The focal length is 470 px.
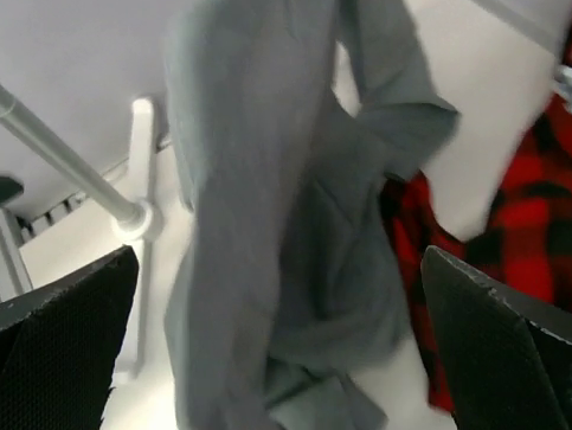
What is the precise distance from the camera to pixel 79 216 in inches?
24.12

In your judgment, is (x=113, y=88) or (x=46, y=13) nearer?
(x=46, y=13)

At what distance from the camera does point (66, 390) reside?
0.104 metres

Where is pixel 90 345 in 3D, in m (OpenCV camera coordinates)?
(-0.048, 0.032, 0.116)

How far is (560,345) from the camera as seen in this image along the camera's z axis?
78 millimetres

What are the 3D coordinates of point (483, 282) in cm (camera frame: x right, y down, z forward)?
(4.8, 1.6, 11.3)

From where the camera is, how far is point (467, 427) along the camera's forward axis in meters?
0.116

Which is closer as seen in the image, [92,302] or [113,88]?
[92,302]

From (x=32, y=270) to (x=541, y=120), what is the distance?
631 mm

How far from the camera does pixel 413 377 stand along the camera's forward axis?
457 mm

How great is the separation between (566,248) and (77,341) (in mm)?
459

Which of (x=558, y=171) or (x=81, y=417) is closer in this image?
(x=81, y=417)

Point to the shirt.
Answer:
(265, 213)

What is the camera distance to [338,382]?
0.431m

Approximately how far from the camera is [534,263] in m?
0.449

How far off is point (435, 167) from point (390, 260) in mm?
147

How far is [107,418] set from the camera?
498mm

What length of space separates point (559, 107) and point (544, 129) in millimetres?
37
